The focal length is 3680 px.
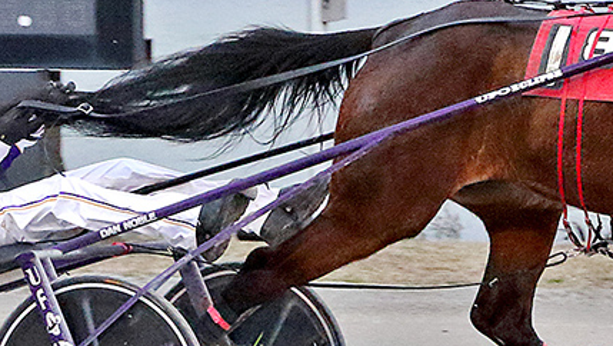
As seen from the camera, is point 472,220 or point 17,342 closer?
point 17,342

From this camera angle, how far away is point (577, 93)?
31.9 feet

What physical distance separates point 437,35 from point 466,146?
1.27 feet

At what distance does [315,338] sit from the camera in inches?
405

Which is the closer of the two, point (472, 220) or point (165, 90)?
point (165, 90)

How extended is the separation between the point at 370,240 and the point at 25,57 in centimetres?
605

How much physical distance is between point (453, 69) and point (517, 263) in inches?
33.7

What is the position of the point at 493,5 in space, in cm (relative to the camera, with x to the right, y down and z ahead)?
(53, -47, 1036)

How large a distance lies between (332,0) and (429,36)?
279 inches

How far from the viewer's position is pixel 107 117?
10.7m

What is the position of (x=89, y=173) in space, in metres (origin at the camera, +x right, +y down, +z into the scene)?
(-0.59, 0.00, 10.09)

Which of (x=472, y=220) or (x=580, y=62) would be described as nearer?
(x=580, y=62)

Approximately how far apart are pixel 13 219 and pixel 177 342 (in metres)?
0.53

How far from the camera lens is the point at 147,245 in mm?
10280

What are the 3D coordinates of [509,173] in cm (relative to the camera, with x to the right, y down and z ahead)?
(55, 0, 994)

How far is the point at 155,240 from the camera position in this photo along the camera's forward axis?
10012mm

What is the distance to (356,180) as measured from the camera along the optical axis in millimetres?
9856

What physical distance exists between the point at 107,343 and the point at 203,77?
60.6 inches

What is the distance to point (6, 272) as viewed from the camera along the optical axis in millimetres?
9646

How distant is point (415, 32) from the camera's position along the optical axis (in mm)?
10210

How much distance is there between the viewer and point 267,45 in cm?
1091
